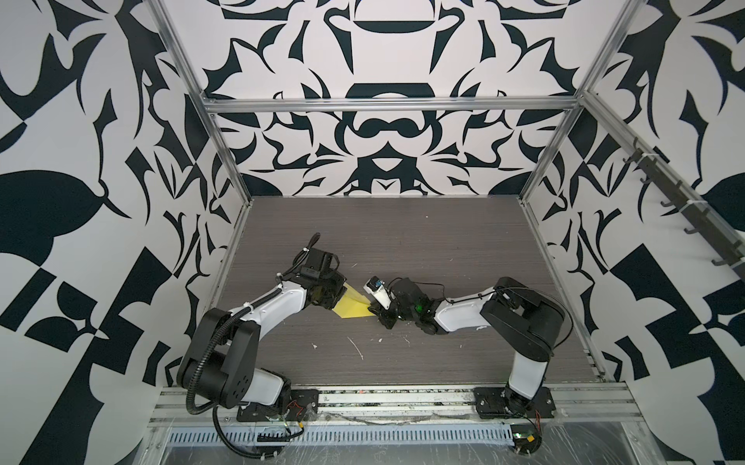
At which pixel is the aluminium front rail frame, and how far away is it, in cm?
(610, 404), 77.6 cm
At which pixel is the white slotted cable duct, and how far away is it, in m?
(462, 434), 0.717 m
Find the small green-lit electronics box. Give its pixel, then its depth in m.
(524, 436), 0.722 m
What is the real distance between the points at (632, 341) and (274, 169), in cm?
126.6
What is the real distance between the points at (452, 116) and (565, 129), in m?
0.397
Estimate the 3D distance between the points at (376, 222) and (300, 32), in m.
0.674
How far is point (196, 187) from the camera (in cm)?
95.2
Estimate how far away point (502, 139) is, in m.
1.084
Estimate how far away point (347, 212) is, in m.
1.266
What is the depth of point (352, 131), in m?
1.062
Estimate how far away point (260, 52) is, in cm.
84.9
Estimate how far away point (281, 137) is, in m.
1.073
